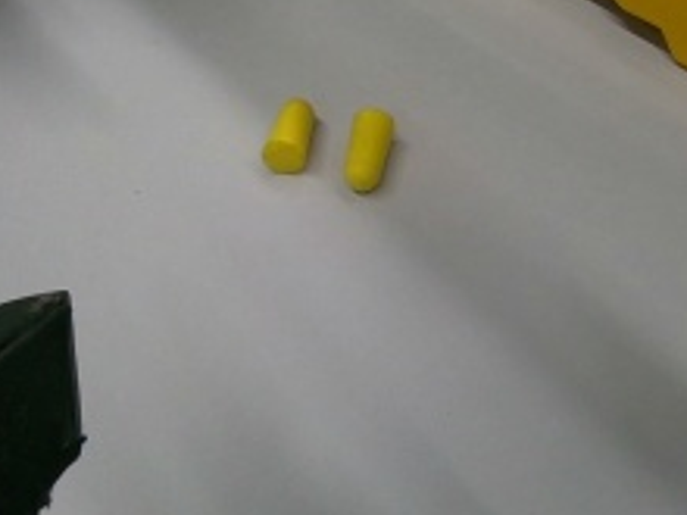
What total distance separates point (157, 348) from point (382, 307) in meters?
0.057

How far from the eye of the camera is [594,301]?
170mm

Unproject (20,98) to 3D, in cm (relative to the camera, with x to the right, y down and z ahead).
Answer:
(-11.1, -5.5, 23.3)

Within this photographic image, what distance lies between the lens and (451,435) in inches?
5.94

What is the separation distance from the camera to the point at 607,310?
0.551 feet

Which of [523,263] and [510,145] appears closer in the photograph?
[523,263]

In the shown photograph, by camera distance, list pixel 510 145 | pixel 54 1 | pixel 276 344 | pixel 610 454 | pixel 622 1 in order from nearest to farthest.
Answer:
pixel 610 454 < pixel 276 344 < pixel 510 145 < pixel 622 1 < pixel 54 1

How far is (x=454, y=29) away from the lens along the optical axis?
0.239m

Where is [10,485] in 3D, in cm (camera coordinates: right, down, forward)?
(-3.3, 2.3, 6.7)

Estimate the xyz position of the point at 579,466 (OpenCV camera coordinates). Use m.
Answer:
(0.051, 0.045, 0.145)

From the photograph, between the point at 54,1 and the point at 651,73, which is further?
the point at 54,1

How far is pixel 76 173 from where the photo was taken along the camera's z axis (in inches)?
8.22

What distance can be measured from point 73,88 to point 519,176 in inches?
6.04

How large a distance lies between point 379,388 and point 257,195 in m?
0.071

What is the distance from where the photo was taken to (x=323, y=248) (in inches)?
7.28

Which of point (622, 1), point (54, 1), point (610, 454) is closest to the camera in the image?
point (610, 454)

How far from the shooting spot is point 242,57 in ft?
0.779

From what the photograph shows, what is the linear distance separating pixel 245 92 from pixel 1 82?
0.089 meters

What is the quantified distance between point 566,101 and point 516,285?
0.243 ft

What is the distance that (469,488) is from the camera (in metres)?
0.144

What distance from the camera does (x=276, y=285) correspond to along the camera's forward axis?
178 mm

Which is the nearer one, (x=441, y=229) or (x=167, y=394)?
(x=167, y=394)

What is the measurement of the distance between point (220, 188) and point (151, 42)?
0.082m
